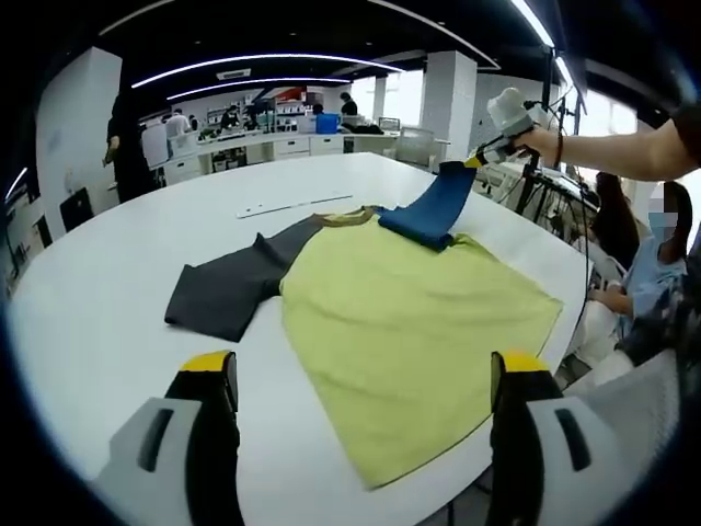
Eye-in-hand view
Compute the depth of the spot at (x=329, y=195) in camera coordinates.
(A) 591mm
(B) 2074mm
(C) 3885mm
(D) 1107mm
A

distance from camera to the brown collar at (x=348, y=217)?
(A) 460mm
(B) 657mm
A

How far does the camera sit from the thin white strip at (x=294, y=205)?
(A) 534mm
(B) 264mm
A

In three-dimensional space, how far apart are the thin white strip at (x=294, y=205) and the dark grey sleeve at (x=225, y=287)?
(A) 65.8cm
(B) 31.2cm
B

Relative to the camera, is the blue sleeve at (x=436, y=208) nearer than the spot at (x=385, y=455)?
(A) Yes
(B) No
B

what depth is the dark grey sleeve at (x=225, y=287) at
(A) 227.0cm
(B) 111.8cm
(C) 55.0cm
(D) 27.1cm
D

